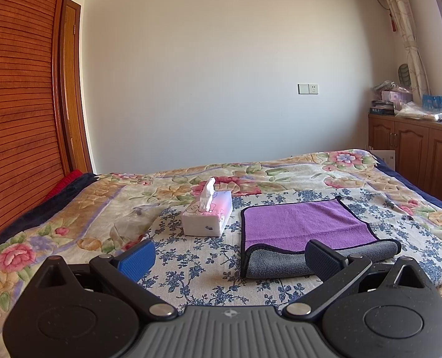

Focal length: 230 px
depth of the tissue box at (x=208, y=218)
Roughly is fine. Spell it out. fifty centimetres
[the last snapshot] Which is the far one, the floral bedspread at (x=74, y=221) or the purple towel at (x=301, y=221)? the floral bedspread
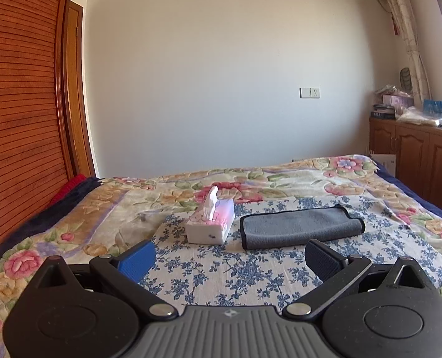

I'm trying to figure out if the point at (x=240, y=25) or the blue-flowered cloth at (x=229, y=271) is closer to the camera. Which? the blue-flowered cloth at (x=229, y=271)
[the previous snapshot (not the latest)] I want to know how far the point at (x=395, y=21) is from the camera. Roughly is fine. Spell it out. one hundred nineteen centimetres
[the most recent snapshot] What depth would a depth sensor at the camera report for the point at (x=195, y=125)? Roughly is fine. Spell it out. one hundred eighty-four centimetres
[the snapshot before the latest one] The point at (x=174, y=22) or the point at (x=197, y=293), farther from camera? the point at (x=174, y=22)
